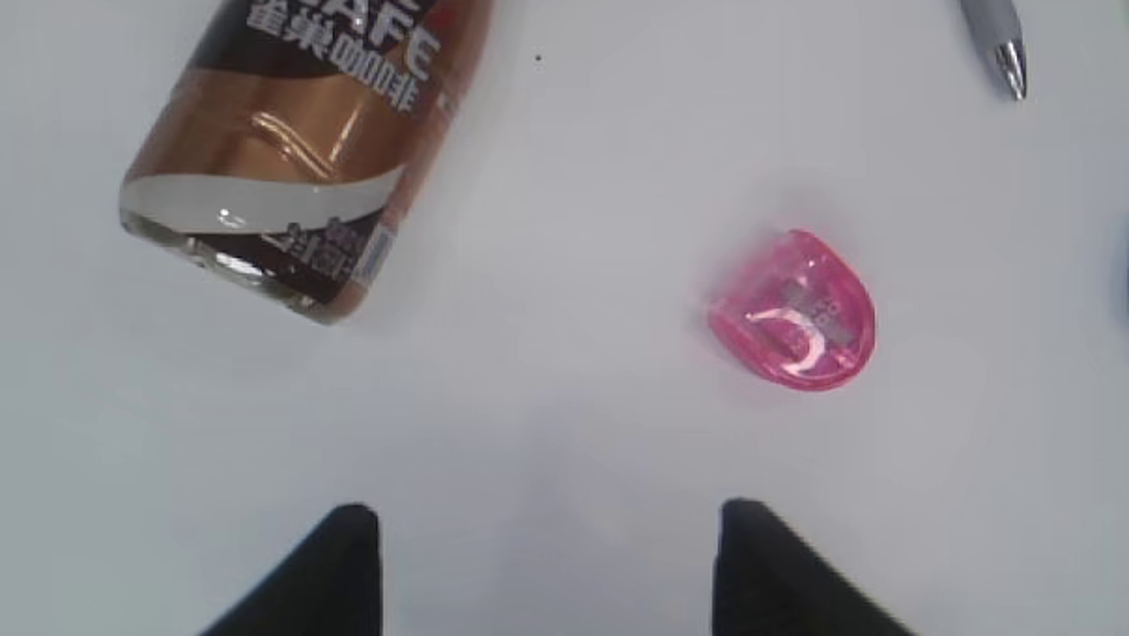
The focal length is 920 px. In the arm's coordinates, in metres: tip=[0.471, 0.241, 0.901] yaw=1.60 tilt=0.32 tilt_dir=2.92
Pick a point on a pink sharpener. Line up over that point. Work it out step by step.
Pink sharpener: pixel (795, 315)
Going straight down, the gripper lands at: (503, 412)
Error right in the image ~ 0.077 m
Error up in the image ~ 0.028 m
Image right, in the arm's axes = (cos(yaw), sin(yaw)) = (cos(1.60), sin(1.60)) = (-0.029, 1.000)
Image up, in the arm's axes = (-sin(yaw), cos(yaw)) = (-1.000, -0.029)
Move = error right * image right + error up * image up = 0.077 * (-0.029, 1.000) + 0.028 * (-1.000, -0.029) = (-0.030, 0.076) m
New position = tip + move = (0.471, 0.241) + (-0.030, 0.076) = (0.441, 0.317) m
Length of the move = sqrt((-0.030)**2 + 0.076**2) = 0.082 m
Lined up to begin with (within 0.02 m)? 0.082 >= 0.02, so no
